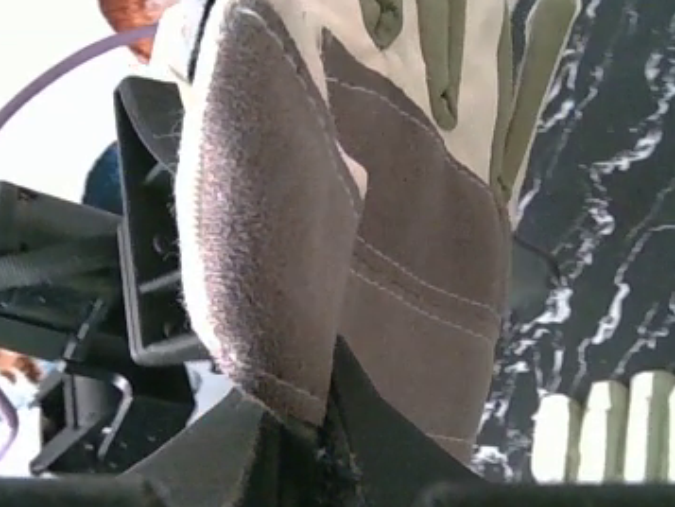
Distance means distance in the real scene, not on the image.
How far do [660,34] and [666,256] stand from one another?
0.207 m

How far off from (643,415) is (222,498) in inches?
20.21

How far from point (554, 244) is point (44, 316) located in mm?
466

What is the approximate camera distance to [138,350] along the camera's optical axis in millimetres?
234

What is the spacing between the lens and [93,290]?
31.6cm

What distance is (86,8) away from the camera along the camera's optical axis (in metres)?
0.668

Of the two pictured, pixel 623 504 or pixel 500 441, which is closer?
pixel 623 504

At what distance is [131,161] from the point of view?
0.252 meters

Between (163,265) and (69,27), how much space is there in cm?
50.4

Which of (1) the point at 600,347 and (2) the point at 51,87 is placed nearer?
(1) the point at 600,347

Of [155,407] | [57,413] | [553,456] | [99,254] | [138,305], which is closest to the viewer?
[138,305]

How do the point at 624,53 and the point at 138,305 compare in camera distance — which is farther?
the point at 624,53

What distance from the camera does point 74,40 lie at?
0.672m

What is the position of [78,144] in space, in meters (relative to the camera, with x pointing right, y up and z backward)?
(-0.247, 0.104, -0.700)

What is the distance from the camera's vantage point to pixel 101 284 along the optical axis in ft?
1.042

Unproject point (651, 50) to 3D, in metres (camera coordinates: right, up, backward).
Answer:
(0.272, 0.176, -0.645)

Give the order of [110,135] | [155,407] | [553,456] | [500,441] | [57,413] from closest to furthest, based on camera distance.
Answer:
[155,407], [57,413], [553,456], [500,441], [110,135]

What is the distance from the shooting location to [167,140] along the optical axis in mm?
247

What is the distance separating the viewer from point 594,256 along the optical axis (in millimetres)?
618

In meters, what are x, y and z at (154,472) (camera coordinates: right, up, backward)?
(-0.020, -0.024, -0.080)

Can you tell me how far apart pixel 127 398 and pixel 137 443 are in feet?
0.084

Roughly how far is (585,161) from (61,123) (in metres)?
0.481

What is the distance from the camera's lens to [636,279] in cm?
58.0
